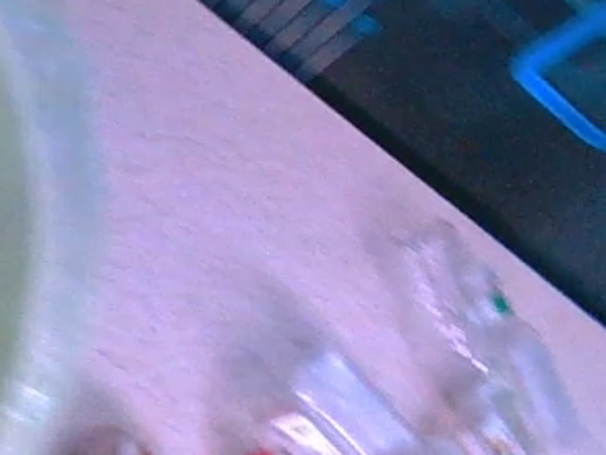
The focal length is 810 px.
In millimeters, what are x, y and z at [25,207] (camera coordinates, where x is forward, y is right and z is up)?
(197, -69, 5)

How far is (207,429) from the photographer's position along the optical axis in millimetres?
550

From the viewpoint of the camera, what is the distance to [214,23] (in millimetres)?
687

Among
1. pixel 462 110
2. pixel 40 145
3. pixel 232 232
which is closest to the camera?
pixel 40 145

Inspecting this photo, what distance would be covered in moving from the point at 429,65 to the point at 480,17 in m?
0.068

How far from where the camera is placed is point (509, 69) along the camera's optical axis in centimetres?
68.1

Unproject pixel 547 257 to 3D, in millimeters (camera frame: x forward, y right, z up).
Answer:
(852, 252, -29)

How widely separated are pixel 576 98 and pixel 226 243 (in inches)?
12.73

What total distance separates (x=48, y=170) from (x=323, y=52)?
54.1 centimetres

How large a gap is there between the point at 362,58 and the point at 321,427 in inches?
13.36

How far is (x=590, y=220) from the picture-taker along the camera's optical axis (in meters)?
0.796

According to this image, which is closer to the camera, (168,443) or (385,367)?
(168,443)

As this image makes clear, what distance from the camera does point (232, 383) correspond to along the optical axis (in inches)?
22.58

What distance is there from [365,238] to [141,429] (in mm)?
272

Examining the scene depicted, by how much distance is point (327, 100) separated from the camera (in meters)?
0.756

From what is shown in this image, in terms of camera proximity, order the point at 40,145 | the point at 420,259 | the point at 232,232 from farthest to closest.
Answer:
the point at 420,259, the point at 232,232, the point at 40,145

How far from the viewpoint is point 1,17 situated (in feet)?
0.683

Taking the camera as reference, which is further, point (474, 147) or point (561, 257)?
point (561, 257)

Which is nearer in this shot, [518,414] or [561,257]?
[518,414]

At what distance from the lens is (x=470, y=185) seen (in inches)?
31.45

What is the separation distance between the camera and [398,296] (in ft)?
2.329

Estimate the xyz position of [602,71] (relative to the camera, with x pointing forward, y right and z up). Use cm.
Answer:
(65.8, 24.5, 12.8)

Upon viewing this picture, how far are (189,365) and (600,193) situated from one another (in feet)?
1.415
